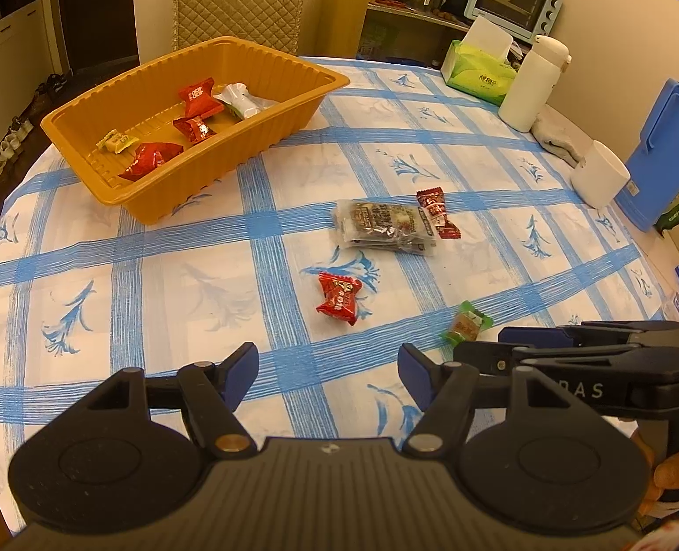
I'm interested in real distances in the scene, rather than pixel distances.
How far do you reckon the spot at (516, 164) is from the spot at (382, 25)? Roughly is fine.
=> 111 centimeters
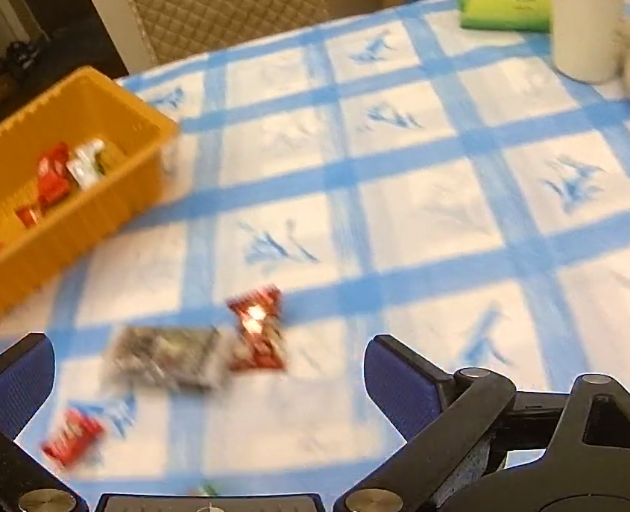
How far do you reckon the spot at (417, 83) is from the spot at (80, 7)? Roughly is fine.
=> 302 centimeters
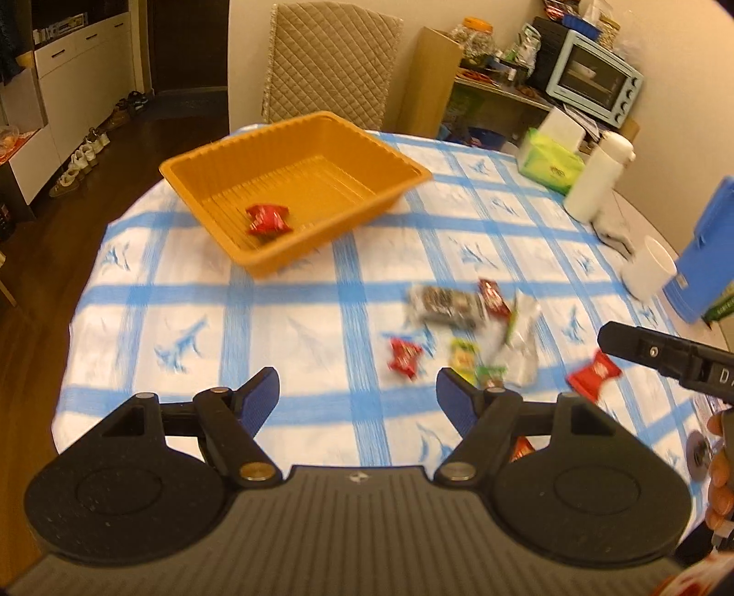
How far do you reckon the spot at (321, 253) is from the spot at (329, 486)? Roughly is fine.
=> 34 centimeters
